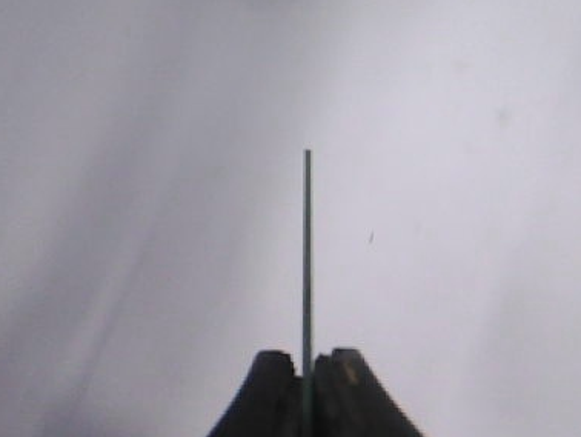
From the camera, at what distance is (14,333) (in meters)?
0.306

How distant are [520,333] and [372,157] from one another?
0.301 ft

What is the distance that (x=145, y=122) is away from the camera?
1.071ft

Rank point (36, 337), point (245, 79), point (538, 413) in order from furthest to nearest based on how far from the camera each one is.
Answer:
point (245, 79), point (36, 337), point (538, 413)

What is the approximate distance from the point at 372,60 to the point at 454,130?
0.153ft

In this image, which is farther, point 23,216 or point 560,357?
point 23,216

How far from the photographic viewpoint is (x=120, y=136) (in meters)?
0.326

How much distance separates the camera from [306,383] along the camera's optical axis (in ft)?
0.399

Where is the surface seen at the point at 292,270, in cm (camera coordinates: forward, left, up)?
(30.5, -0.1, -2.1)

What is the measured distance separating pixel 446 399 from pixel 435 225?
0.225 ft

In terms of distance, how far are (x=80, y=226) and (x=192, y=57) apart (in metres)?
0.088

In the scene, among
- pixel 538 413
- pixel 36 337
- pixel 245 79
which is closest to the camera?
pixel 538 413

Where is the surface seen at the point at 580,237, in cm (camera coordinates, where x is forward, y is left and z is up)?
(29.9, -11.5, -0.8)

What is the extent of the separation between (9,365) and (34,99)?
114 mm

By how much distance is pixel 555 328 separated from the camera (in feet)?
0.954

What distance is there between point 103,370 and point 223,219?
7.7cm

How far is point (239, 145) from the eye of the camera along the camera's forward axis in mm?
321

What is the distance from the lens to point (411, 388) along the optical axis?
11.39 inches

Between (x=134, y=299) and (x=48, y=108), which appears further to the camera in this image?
(x=48, y=108)

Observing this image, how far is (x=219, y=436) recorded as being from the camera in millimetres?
91

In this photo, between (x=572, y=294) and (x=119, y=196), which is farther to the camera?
(x=119, y=196)

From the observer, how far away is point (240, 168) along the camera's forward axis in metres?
0.318

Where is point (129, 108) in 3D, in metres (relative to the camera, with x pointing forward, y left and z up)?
(0.329, 0.069, 0.047)
